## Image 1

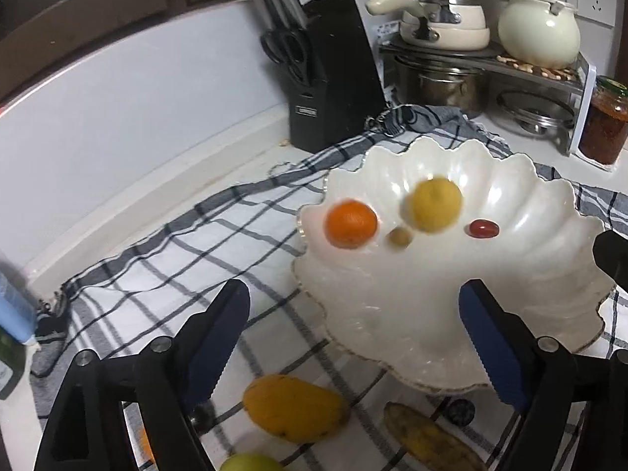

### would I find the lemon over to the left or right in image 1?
right

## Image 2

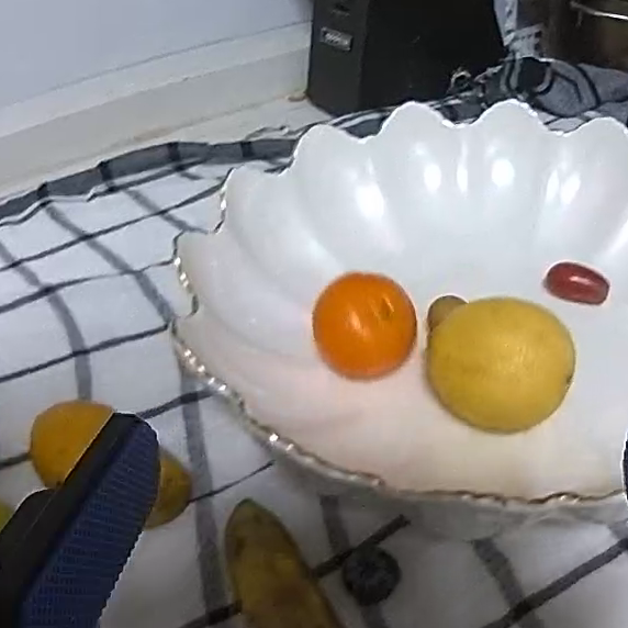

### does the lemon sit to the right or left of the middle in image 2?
right

